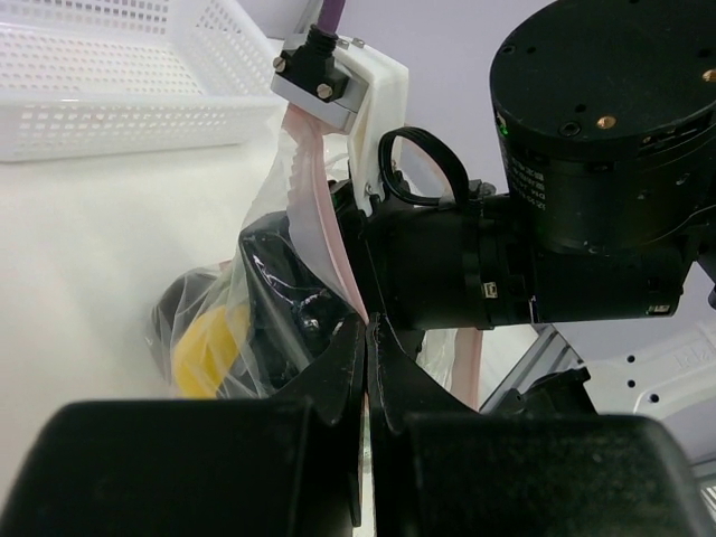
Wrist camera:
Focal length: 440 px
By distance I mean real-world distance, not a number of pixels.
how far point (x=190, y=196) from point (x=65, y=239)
135 mm

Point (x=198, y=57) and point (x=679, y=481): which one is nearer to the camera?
Point (x=679, y=481)

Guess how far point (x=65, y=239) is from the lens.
371 mm

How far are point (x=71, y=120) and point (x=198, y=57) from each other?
299 mm

